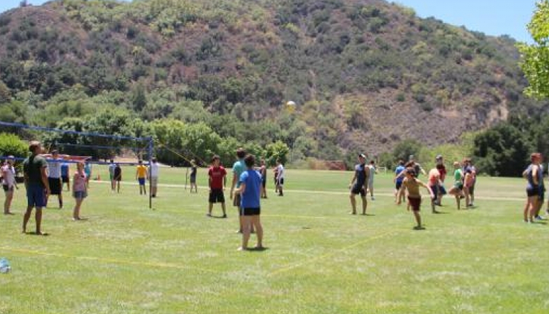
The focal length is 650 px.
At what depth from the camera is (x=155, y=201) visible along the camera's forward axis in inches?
962

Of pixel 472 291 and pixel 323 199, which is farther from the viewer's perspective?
pixel 323 199

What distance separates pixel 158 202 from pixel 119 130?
53.5 m

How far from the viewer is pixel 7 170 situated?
1926 cm

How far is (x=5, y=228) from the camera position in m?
14.4

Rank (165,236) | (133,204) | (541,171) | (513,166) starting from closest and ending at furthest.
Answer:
(165,236)
(541,171)
(133,204)
(513,166)

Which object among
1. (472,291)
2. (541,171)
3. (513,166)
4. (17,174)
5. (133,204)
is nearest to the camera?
(472,291)

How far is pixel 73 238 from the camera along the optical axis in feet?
43.1

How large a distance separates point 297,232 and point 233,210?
671 centimetres

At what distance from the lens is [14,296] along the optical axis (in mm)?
7545

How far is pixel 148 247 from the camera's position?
39.7 ft

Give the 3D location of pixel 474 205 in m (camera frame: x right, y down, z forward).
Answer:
(7.58, 1.82, 24.27)

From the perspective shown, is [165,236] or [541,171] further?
[541,171]

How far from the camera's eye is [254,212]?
1185 cm

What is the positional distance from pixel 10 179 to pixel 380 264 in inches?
492

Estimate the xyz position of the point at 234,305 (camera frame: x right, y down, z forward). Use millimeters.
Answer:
(-453, 1702, 7395)

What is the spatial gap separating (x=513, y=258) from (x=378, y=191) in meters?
24.5

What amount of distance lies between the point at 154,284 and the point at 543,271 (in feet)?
19.1

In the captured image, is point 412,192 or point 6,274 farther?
point 412,192

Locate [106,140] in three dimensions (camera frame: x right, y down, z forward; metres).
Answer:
(-16.20, -1.60, 62.56)

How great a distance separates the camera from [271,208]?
71.8 ft

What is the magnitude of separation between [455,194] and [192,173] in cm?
1433

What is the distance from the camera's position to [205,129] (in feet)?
259
